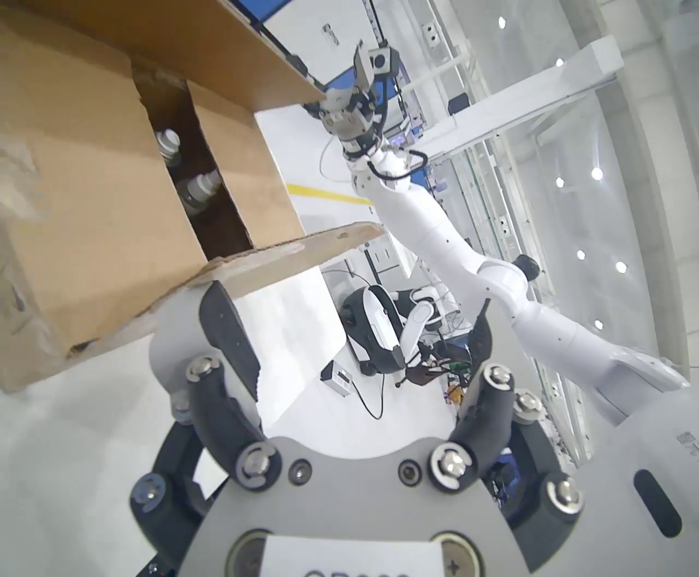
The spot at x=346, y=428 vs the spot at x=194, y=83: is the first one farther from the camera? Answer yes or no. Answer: yes
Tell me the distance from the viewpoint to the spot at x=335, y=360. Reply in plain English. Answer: 1.8 metres.
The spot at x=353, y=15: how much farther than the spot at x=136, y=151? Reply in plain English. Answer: About 2.5 metres further away.
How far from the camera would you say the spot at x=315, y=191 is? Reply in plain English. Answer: Its depth is about 2.7 metres.
